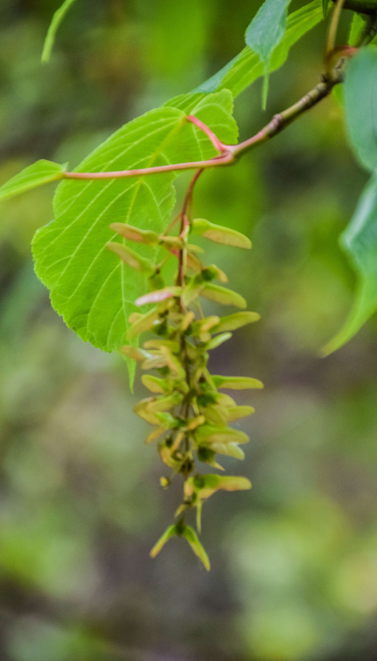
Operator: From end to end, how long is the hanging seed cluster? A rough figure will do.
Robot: roughly 9 centimetres
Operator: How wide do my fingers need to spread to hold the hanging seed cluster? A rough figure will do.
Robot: roughly 3 centimetres
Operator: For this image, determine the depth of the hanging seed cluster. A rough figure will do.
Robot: roughly 19 centimetres
